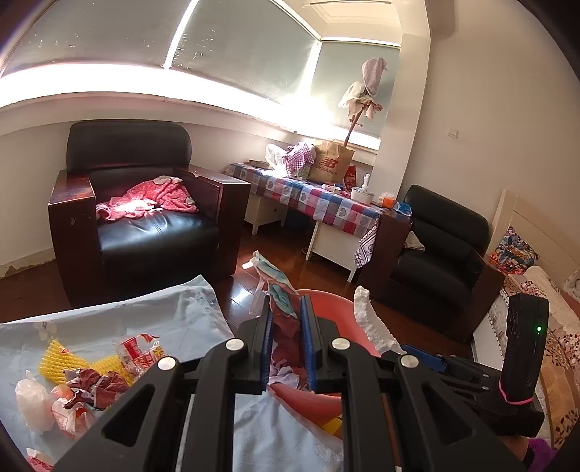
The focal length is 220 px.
Operator: Between the point at (x=415, y=300) and the point at (x=313, y=355), which is further from where the shot was taken?
Robot: the point at (x=415, y=300)
Operator: What depth would a depth sensor at the camera report for the point at (x=116, y=196)?
Robot: 34.2 inches
Operator: Checking: how far is the point at (x=416, y=171) from the point at (x=297, y=402)?
Robot: 78.6 inches
Operator: At what distance from the camera does the point at (x=318, y=202) appear?
Robot: 58.4 inches
Operator: what is distance of the point at (x=133, y=378) to the camera
Robot: 6.8 inches
Operator: What's the depth of the point at (x=297, y=402) in this frame?
Robot: 9.0 inches
